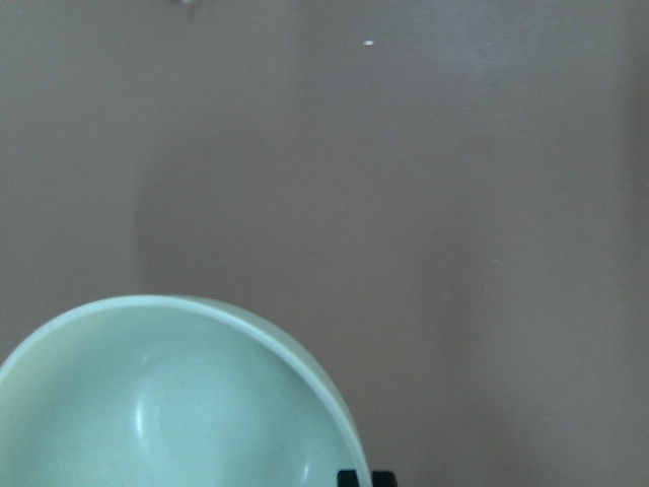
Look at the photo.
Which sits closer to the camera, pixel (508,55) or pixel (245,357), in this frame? From the camera's viewpoint, the closer of pixel (508,55) and pixel (245,357) is pixel (245,357).
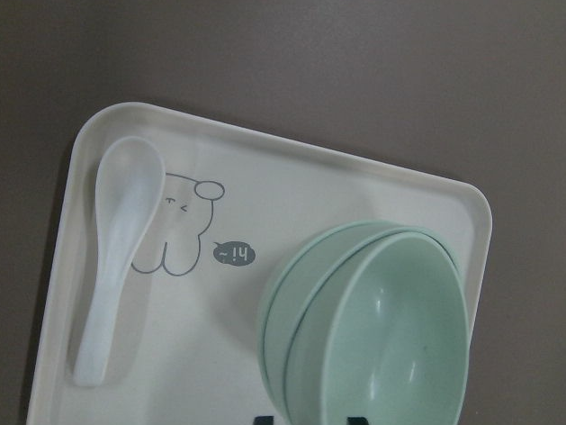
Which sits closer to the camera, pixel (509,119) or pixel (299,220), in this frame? From the camera's viewpoint, the closer of pixel (509,119) and pixel (299,220) is pixel (299,220).
